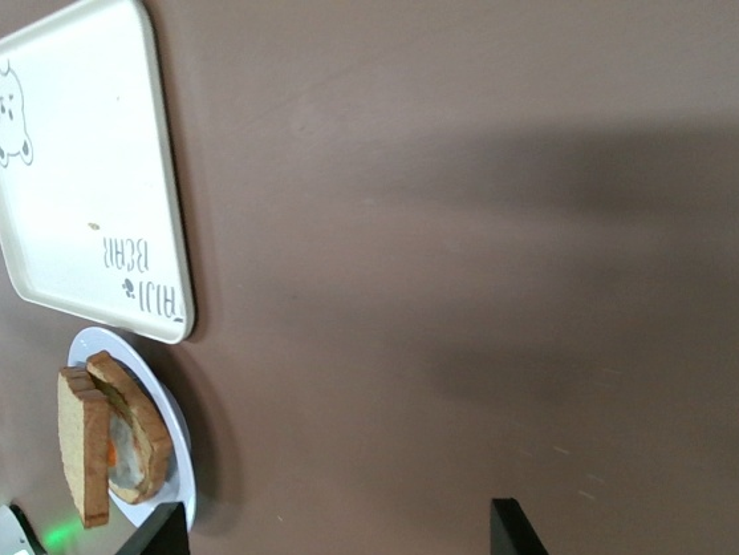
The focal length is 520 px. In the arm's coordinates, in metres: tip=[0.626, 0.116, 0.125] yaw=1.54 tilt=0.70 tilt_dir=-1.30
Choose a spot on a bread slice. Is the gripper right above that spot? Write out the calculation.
Bread slice: pixel (84, 405)
Where the gripper would land: (509, 377)
Offset right in the picture ≈ -0.323 m
Offset up in the picture ≈ -0.084 m
Picture right, in the arm's axes = (cos(yaw), sin(yaw)) = (cos(1.54), sin(1.54)) = (0.031, 1.000)
Picture up, in the arm's axes = (-sin(yaw), cos(yaw)) = (-1.000, 0.031)
Move = offset right × picture right + offset up × picture up = -0.323 × (0.031, 1.000) + (-0.084) × (-1.000, 0.031) = (0.074, -0.326) m
Goal = tip + move = (0.626, 0.116) + (0.074, -0.326) = (0.700, -0.210) m
Length of the move = √(0.074² + (-0.326)²) = 0.334 m
Lined up (within 0.02 m)? 0.334 ≥ 0.02, so no
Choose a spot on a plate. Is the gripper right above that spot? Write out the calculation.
Plate: pixel (178, 490)
Where the gripper would land: (509, 377)
Offset right in the picture ≈ -0.304 m
Offset up in the picture ≈ -0.189 m
Picture right, in the arm's axes = (cos(yaw), sin(yaw)) = (cos(1.54), sin(1.54)) = (0.031, 1.000)
Picture up, in the arm's axes = (-sin(yaw), cos(yaw)) = (-1.000, 0.031)
Move = offset right × picture right + offset up × picture up = -0.304 × (0.031, 1.000) + (-0.189) × (-1.000, 0.031) = (0.180, -0.310) m
Goal = tip + move = (0.626, 0.116) + (0.180, -0.310) = (0.806, -0.194) m
Length of the move = √(0.180² + (-0.310)²) = 0.358 m
Lined up (within 0.02 m)? 0.358 ≥ 0.02, so no
